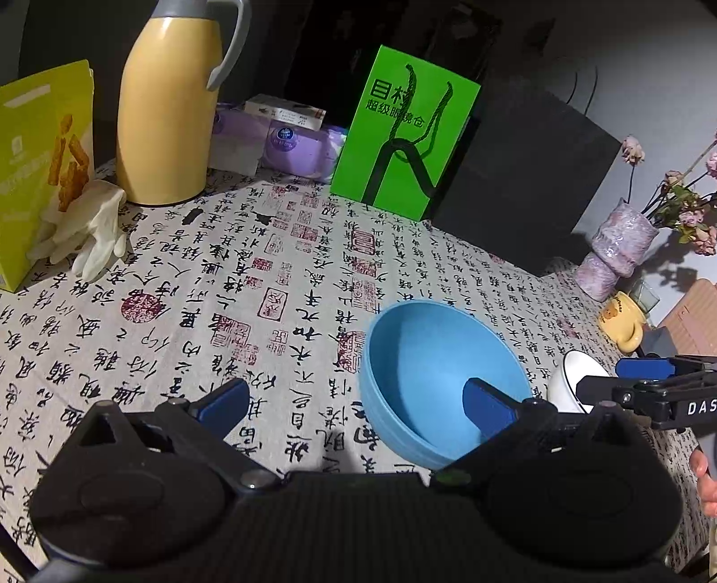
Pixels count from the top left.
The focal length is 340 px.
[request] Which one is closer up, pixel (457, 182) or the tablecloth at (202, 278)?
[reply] The tablecloth at (202, 278), I think.
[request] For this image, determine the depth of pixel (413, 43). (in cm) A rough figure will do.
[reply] I'd estimate 334 cm.
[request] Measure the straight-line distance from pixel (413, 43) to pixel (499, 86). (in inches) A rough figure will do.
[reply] Around 162 in, point to point.
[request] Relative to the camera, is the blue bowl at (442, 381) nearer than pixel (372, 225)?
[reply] Yes.
